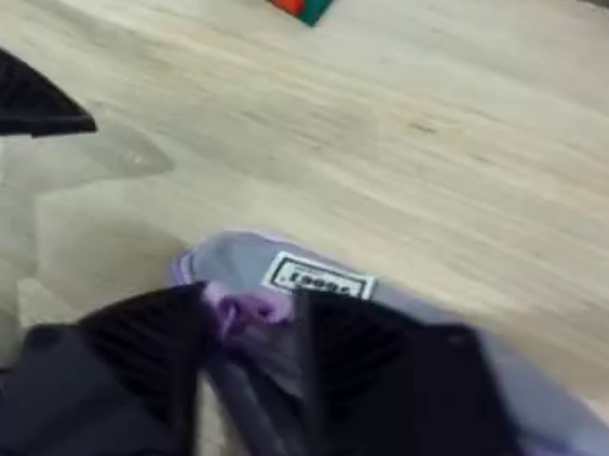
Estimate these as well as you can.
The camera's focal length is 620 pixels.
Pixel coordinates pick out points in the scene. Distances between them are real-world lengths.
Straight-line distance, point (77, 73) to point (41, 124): 12 cm.
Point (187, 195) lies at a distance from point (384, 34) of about 13 cm.
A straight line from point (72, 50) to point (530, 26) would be 24 cm long.
